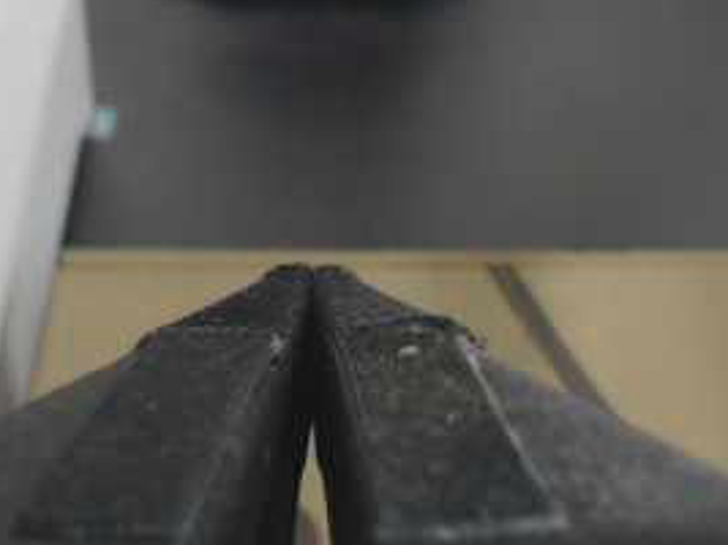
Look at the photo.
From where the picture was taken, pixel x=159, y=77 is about 0.682 m away.
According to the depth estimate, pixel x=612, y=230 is 0.602 m from the camera.
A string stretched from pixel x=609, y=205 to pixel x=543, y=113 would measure 0.067 m.
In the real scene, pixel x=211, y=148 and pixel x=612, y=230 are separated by 0.150 m, point to point.
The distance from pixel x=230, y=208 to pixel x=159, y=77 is 0.100 m.
